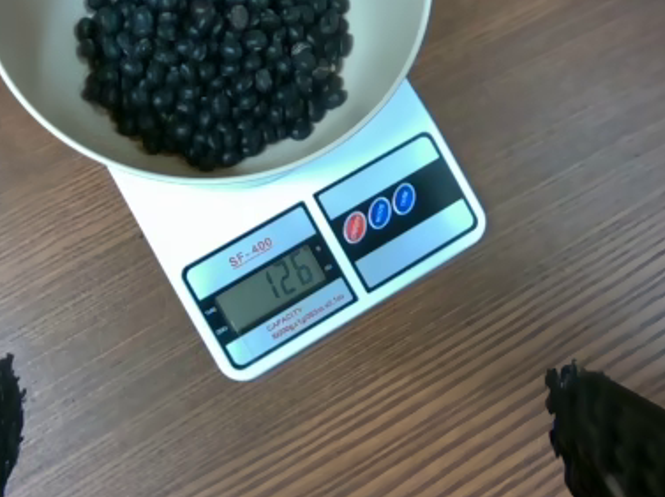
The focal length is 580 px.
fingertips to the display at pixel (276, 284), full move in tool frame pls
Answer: left 1.1 cm, then down 8.9 cm, then forward 15.8 cm
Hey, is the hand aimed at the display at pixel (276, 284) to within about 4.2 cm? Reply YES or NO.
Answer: NO
